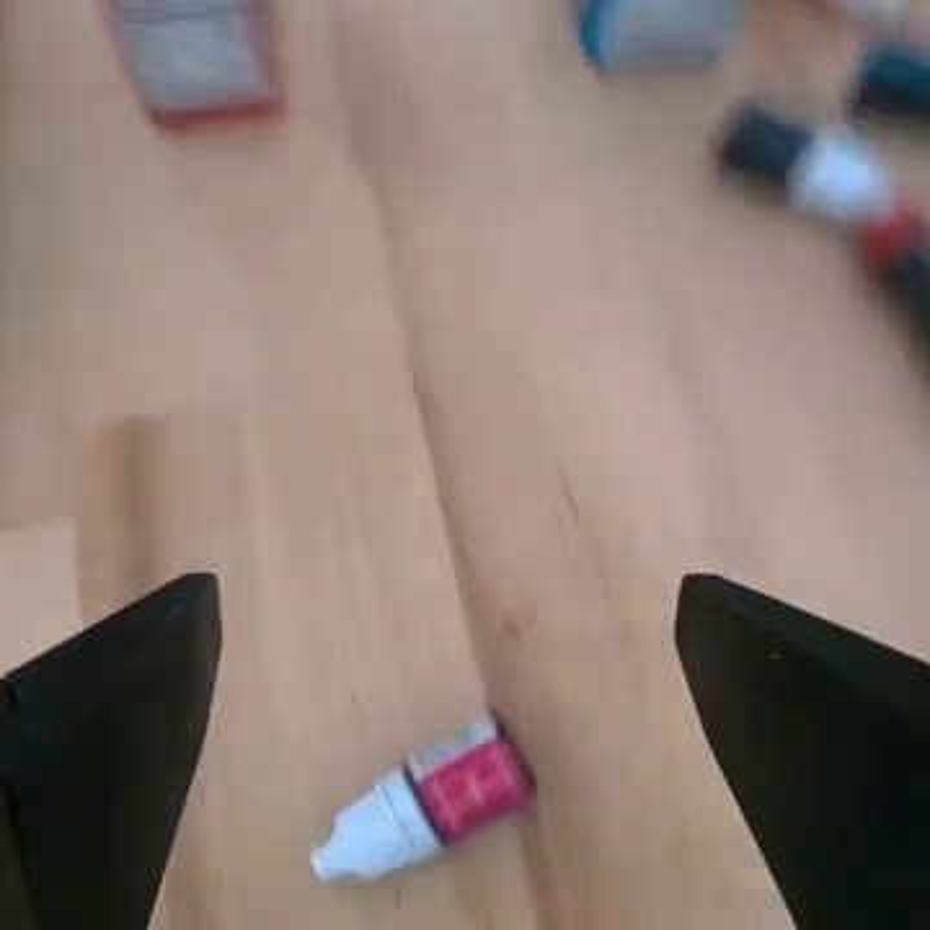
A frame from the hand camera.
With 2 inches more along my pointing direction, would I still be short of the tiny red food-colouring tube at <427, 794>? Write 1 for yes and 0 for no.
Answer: 0
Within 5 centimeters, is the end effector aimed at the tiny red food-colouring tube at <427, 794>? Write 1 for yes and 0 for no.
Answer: 0
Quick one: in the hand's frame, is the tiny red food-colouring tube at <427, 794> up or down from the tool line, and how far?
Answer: down 2.5 inches
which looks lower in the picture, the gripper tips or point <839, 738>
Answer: point <839, 738>
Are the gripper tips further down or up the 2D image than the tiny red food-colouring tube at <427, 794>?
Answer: up
